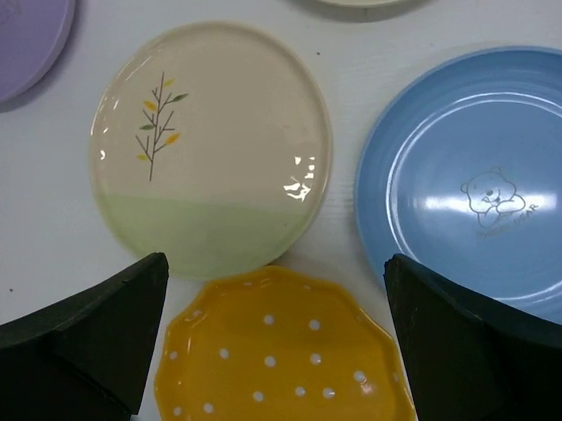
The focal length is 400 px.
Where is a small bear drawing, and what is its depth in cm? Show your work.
Pixel: (493, 196)
Opposite edges: (470, 208), (514, 184)
Size in the image = sqrt((514 - 470)**2 + (208 - 184)**2) = 50 px
Physical size ~ 3.4 cm
Depth = focal length * physical size / size in the image = 400 * 3.4 / 50 = 27.2 cm
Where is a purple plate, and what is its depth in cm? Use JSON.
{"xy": [14, 7], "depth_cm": 38.0}
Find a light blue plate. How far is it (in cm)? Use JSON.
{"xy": [477, 183], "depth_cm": 27.9}
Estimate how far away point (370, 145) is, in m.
0.277
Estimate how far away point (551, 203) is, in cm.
26.9
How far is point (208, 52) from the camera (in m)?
0.326
